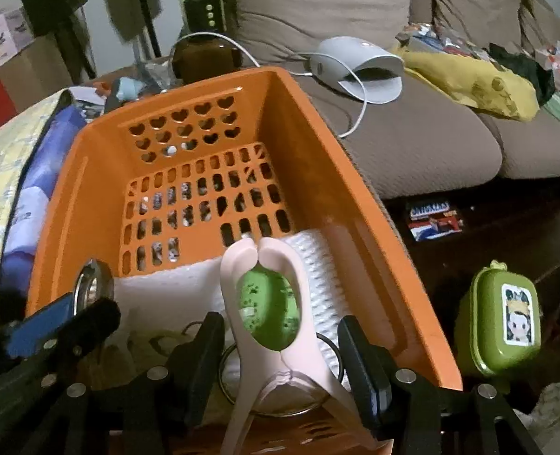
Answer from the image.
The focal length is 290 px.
Which has the lower depth value, the pink clip at [260, 308] or the yellow cloth at [474, 76]? Answer in a sentence.
It's the pink clip.
how far away is the brown sofa at [428, 141] from the camera in this shot
A rough figure will do. Tell me briefly.
Approximately 467 mm.
Point [436, 285] vs point [402, 313], which is nearer the lens? Answer in a sentence.
Point [402, 313] sits closer.
Which sits in front relative to the camera, point [194, 269] or point [366, 19]? Answer in a sentence.
Point [194, 269] is in front.
